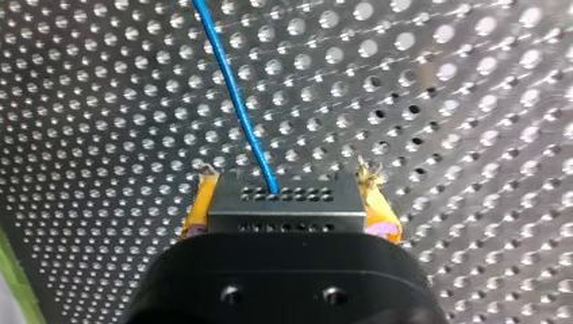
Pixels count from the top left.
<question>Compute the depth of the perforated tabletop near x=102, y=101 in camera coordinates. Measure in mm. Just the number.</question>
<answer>320</answer>
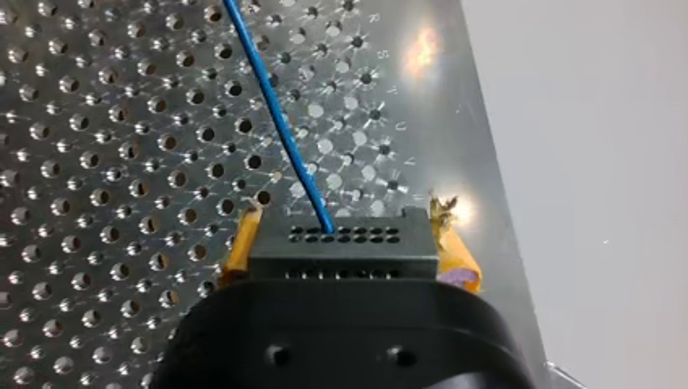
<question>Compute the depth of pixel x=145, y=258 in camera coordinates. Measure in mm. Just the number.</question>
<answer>254</answer>
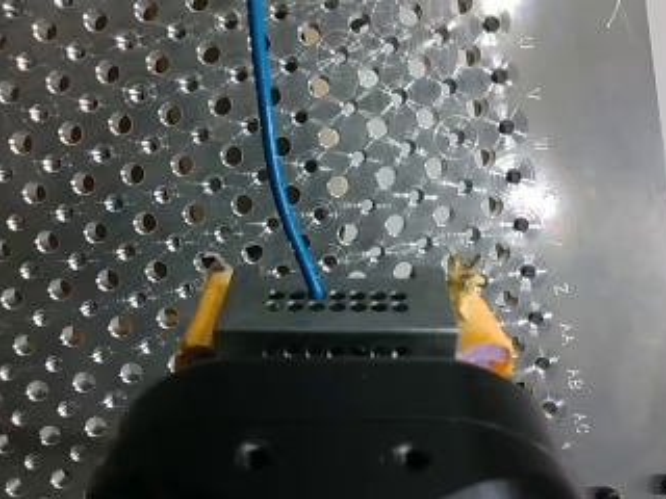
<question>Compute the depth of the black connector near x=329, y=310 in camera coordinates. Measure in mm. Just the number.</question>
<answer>108</answer>
